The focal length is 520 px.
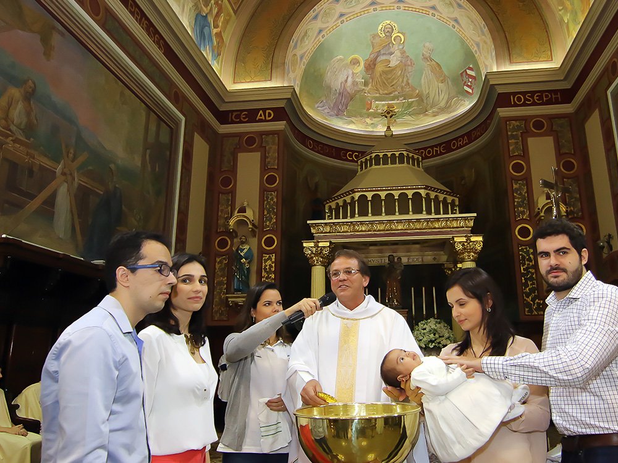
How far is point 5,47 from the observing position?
6353mm

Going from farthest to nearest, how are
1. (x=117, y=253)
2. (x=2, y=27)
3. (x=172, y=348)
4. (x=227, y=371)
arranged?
1. (x=2, y=27)
2. (x=227, y=371)
3. (x=172, y=348)
4. (x=117, y=253)

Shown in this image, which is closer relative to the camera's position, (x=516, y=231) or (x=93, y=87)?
(x=93, y=87)

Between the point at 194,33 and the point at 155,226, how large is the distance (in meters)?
4.34

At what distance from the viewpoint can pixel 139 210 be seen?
8.92 meters

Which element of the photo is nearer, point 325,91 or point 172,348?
point 172,348

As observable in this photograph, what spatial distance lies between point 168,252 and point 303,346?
132 centimetres

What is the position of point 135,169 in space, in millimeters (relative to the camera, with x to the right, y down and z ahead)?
(-2886, -1037, 8898)

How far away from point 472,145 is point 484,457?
1162 cm

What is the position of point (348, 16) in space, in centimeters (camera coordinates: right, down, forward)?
(107, -567, 1366)

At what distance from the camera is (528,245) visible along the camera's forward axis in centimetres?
1041

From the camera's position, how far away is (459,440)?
1980mm

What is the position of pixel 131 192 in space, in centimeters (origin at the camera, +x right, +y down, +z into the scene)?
(-289, -63, 875)

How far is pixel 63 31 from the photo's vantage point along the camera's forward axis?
7381mm

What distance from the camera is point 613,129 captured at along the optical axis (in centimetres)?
867

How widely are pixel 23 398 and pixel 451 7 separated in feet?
40.3

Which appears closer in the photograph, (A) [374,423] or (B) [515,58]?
(A) [374,423]

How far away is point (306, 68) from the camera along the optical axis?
45.7 ft

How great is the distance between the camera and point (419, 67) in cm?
1429

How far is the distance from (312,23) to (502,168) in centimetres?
609

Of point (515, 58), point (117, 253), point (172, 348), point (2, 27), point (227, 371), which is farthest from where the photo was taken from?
point (515, 58)

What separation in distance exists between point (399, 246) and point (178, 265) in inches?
358

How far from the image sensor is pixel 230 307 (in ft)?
35.6
